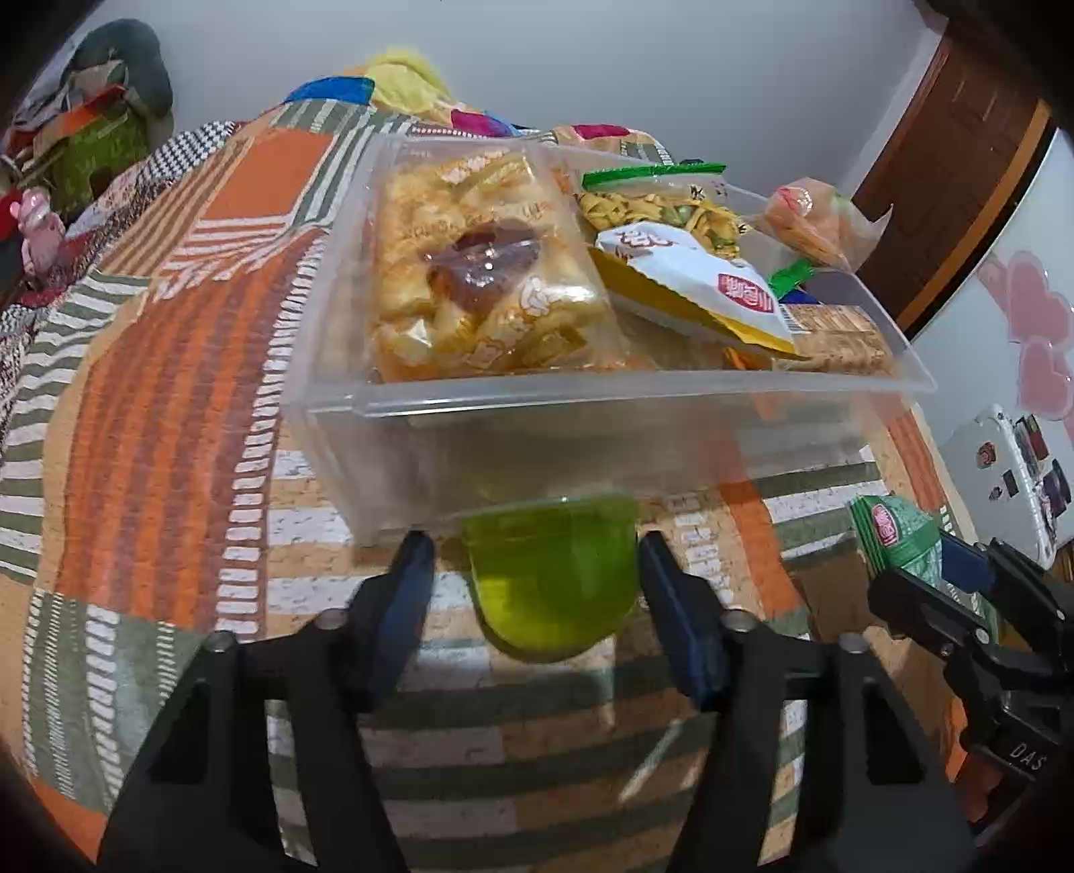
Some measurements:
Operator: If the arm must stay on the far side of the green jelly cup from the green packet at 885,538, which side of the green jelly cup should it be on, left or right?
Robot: left
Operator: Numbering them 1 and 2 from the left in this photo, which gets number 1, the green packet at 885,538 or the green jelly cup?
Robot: the green jelly cup
